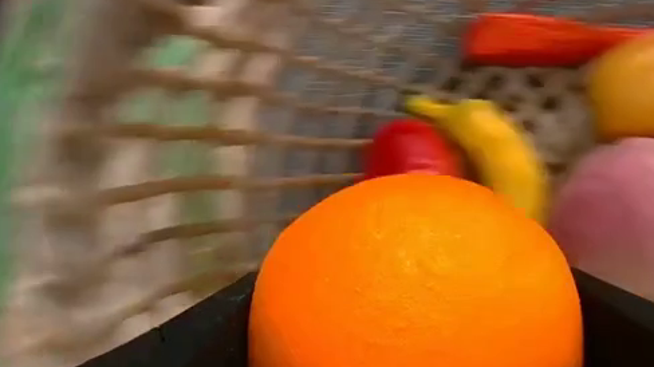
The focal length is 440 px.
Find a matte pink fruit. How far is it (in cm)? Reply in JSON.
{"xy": [650, 216], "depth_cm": 17.4}
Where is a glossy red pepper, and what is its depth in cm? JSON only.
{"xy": [404, 146], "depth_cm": 23.9}
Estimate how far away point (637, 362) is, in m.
0.073
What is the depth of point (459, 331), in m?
0.072
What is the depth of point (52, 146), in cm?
12.2
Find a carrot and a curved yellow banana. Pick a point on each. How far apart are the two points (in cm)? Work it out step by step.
Carrot: at (546, 38), depth ~ 24.7 cm
Curved yellow banana: at (492, 146), depth ~ 23.3 cm
Gap across the image ~ 7.3 cm
Depth gap = 24.7 - 23.3 = 1.4 cm
Straight-line distance = sqrt(gap across the image**2 + depth gap**2) = sqrt(7.3**2 + 1.4**2) = 7.4 cm
